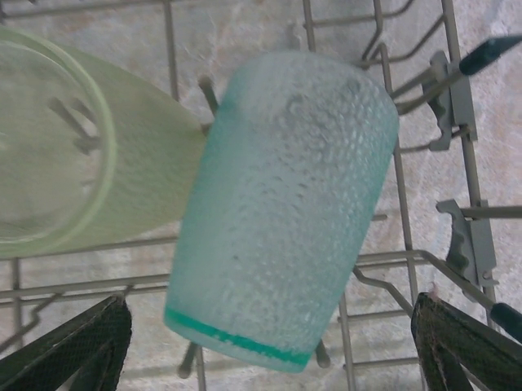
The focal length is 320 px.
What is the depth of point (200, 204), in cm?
10.4
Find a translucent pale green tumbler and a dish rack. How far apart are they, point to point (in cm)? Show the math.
Translucent pale green tumbler: pixel (289, 182), depth ~ 9.3 cm
Dish rack: pixel (471, 238), depth ~ 14.6 cm
Gap in the image plane ~ 9.2 cm
Depth gap = 14.6 - 9.3 = 5.3 cm
Distance = sqrt(gap in the image plane**2 + depth gap**2) = sqrt(9.2**2 + 5.3**2) = 10.6 cm
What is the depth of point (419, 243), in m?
0.228
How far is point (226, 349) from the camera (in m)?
0.090
